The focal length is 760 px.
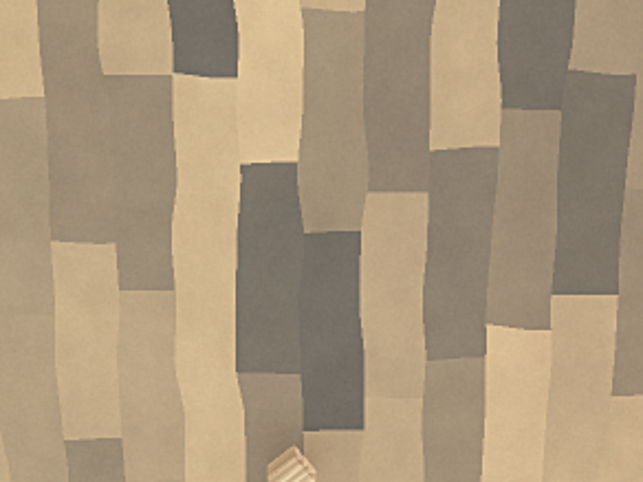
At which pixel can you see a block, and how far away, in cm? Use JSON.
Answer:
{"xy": [291, 474], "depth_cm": 43.0}

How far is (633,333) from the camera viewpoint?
1.484 feet

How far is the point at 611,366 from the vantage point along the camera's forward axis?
45.4cm

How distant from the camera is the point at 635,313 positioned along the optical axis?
1.480ft

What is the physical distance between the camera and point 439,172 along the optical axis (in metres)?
0.437

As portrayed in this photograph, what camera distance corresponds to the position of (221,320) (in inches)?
17.31

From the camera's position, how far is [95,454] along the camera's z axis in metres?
0.444

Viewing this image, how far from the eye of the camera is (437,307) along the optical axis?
1.460 feet
